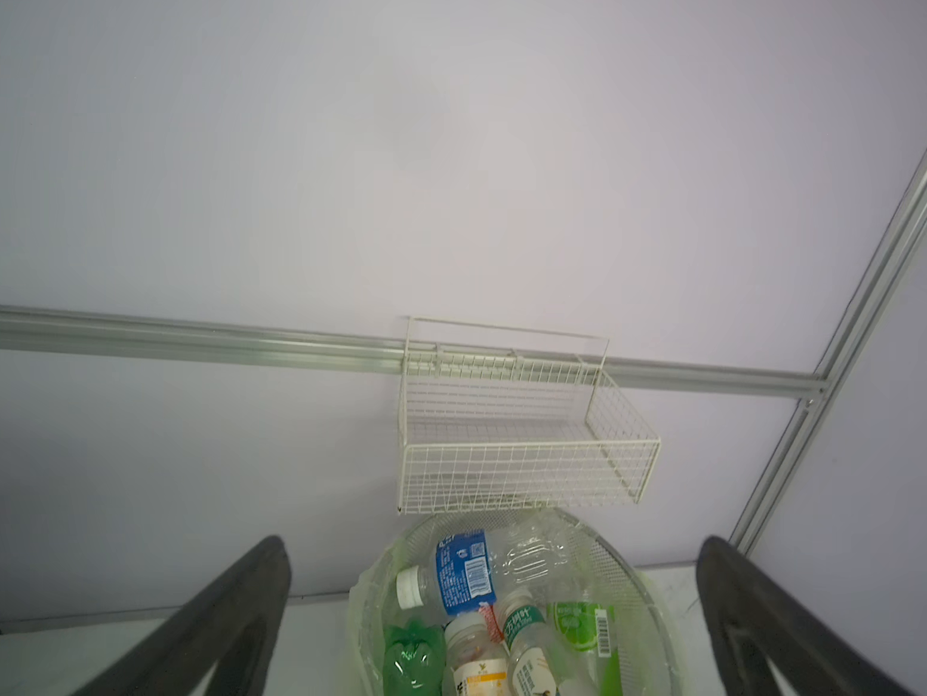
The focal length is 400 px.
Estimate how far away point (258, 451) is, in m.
0.510
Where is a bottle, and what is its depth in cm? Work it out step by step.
Location: (477, 657)
Edge pixels: (446, 654), (506, 653)
Span in pixels = √((506 − 446)² + (654 − 653)²) = 60 px
Real span ≈ 5.2 cm
Distance = focal length × real span ÷ span in pixels = 400 × 5.2 ÷ 60 = 34.7 cm
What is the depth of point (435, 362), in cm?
49.5
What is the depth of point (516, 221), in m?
0.465
